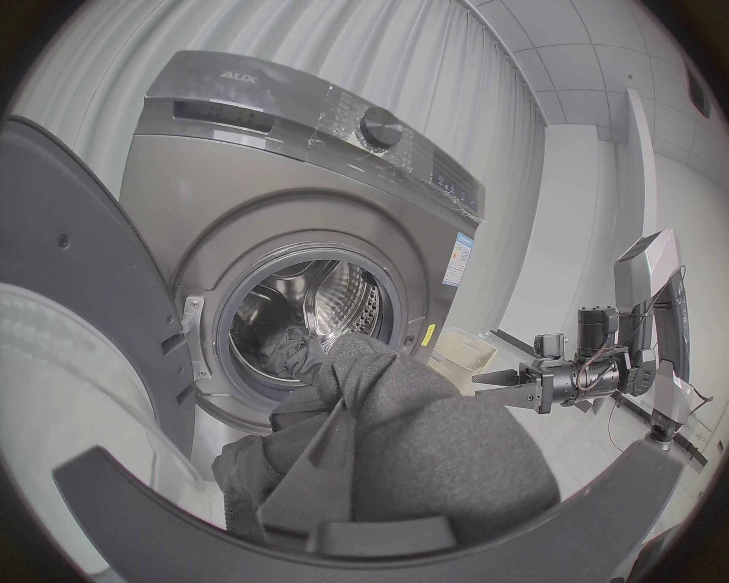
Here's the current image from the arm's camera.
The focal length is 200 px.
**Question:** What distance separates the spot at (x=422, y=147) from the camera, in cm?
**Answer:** approx. 26.1 centimeters

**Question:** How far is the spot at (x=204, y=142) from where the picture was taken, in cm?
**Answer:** approx. 14.0 centimeters

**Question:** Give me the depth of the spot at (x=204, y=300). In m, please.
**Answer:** approx. 0.205 meters

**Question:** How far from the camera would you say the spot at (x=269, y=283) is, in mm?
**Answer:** approx. 507 millimeters

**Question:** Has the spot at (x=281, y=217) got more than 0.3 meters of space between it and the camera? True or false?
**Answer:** false

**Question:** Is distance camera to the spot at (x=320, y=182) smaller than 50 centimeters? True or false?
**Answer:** true

